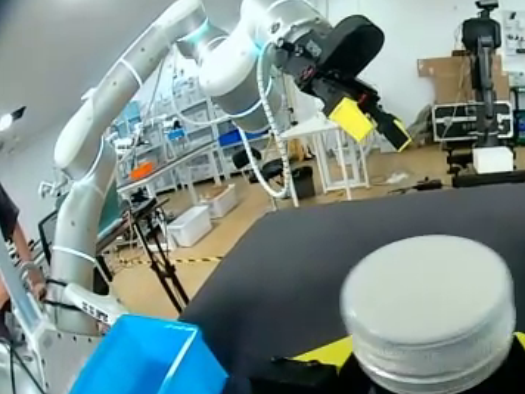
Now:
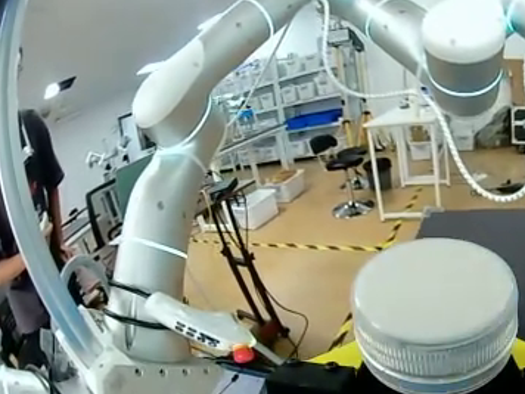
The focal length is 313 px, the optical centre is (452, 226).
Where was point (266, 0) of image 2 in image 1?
[133, 59]
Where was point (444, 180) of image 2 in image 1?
[363, 183]
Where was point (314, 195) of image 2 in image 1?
[246, 208]
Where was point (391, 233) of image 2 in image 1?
hidden
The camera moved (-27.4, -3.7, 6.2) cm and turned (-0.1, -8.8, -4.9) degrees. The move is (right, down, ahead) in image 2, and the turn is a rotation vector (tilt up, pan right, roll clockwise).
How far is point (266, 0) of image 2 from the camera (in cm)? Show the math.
Match in image 1: (133, 59)
Lens distortion: too large to triangulate
Depth ≈ 32.8 cm
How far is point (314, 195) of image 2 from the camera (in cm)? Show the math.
Match in image 1: (246, 208)
Lens distortion: too large to triangulate
Depth ≈ 285.5 cm
